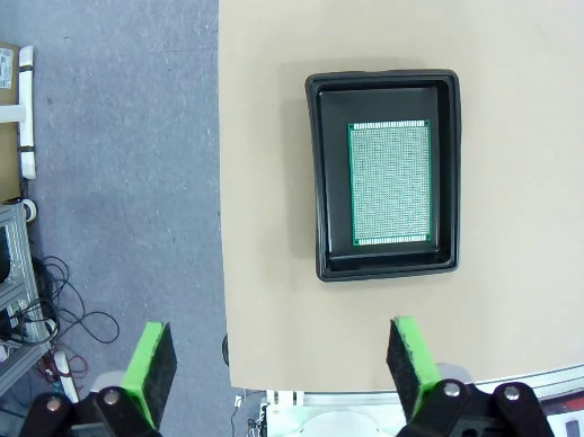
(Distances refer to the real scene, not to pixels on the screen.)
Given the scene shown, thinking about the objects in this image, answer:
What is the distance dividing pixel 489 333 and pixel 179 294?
116.8 centimetres

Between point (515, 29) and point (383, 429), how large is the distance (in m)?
0.62

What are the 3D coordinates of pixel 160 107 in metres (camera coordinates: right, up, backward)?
(-0.422, 0.356, -1.227)

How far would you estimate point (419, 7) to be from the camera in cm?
34.2

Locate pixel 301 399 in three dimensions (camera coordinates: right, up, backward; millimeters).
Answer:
(17, -291, -611)

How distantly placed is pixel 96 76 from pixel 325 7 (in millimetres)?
1138

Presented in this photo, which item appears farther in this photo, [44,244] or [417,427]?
[44,244]

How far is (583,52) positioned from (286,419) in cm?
66.5

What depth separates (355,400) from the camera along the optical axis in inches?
23.62

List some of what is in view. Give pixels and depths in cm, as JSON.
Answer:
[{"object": "black ESD tray", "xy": [385, 80], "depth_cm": 33.5}]

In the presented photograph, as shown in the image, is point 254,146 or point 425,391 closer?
point 425,391

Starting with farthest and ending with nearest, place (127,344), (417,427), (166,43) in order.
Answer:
(127,344), (166,43), (417,427)

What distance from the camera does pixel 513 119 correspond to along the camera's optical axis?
14.34 inches

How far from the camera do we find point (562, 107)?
1.173 ft

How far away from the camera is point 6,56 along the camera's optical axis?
1.11 meters

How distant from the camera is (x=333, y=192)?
387 millimetres

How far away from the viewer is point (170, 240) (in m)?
1.34

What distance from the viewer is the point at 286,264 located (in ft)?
1.34
